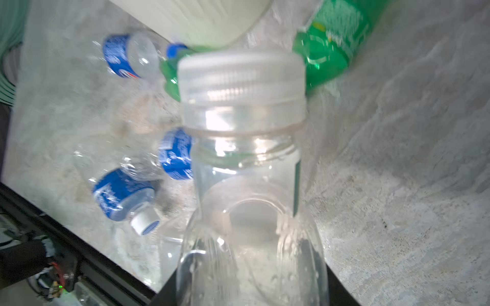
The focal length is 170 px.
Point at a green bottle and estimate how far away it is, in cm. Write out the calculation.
Position in the image: (341, 24)
Edge pixels: (310, 20), (357, 50)
Size in the image = √((357 - 310)² + (50 - 20)²) = 56 px
Actual size ≈ 4.9 cm
Depth = focal length · actual size / size in the image = 170 · 4.9 / 56 = 14.9 cm
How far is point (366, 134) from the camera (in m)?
0.19
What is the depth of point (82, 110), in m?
0.35
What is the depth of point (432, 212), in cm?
16.8
